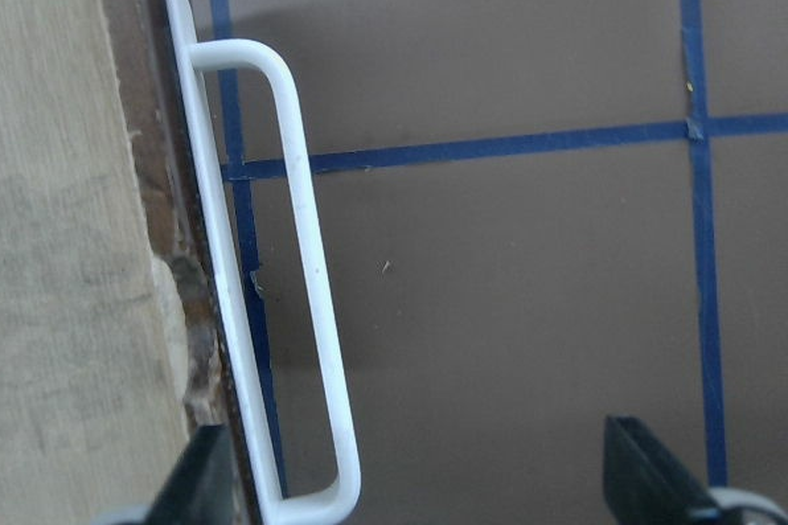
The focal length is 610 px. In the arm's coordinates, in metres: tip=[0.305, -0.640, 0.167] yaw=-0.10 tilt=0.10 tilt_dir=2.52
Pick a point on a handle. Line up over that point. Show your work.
Handle: at (328, 505)
Spot straight below the gripper: (418, 302)
Offset right in the picture ~ -0.030 m
Offset up in the picture ~ -0.042 m
Picture right, in the arm's axes = (cos(yaw), sin(yaw)) = (cos(-0.10), sin(-0.10)) = (0.995, -0.100)
Picture up, in the arm's axes = (-sin(yaw), cos(yaw)) = (0.100, 0.995)
Move = offset right * picture right + offset up * picture up = -0.030 * (0.995, -0.100) + (-0.042) * (0.100, 0.995) = (-0.034, -0.039) m
Goal = tip + move = (0.305, -0.640) + (-0.034, -0.039) = (0.271, -0.679) m
Length of the move = sqrt((-0.034)**2 + (-0.039)**2) = 0.052 m
Lined up to begin with (within 0.02 m)? 0.052 >= 0.02, so no
